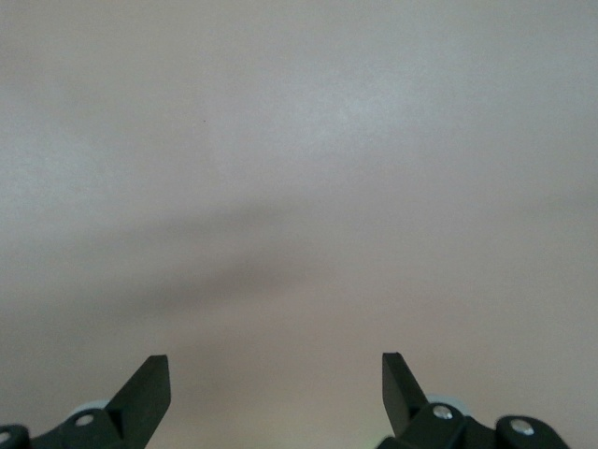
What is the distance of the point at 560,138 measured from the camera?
0.561 m

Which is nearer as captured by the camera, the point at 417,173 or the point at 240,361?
the point at 417,173

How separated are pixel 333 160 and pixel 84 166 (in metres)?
0.383

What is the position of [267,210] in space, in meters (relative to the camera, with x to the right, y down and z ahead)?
(-0.053, -0.025, 0.572)

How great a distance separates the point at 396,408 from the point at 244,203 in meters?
0.469

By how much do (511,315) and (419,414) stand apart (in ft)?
2.020

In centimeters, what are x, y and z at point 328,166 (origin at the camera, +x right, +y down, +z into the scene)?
(4.2, -9.3, 56.1)

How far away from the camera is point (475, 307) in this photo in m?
0.613

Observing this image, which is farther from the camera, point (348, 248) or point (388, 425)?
point (388, 425)

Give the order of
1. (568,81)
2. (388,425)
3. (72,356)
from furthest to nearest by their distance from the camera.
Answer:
(388,425), (72,356), (568,81)

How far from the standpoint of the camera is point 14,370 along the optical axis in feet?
2.011

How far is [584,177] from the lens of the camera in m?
0.574

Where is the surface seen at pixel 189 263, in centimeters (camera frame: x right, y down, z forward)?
(-18.2, 6.1, 58.6)

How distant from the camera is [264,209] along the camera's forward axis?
22.51 inches

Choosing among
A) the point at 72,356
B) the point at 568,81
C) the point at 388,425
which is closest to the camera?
the point at 568,81

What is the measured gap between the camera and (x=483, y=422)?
0.657m

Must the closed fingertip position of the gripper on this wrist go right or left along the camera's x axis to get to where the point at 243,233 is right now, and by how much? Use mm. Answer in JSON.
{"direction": "left", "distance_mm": 82}

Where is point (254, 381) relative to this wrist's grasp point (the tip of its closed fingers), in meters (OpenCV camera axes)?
(-0.071, 0.211, 0.466)

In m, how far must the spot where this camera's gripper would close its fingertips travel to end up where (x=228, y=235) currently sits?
0.430

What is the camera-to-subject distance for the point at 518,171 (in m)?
0.569

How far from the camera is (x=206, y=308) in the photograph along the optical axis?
60.1 centimetres

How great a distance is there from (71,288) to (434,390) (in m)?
0.646

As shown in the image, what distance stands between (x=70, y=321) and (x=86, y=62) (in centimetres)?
41.2

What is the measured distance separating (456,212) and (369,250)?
15.2cm

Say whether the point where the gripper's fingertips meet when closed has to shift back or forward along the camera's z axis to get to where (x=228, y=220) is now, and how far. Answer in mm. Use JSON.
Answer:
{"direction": "forward", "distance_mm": 410}

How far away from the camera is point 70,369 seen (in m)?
0.616
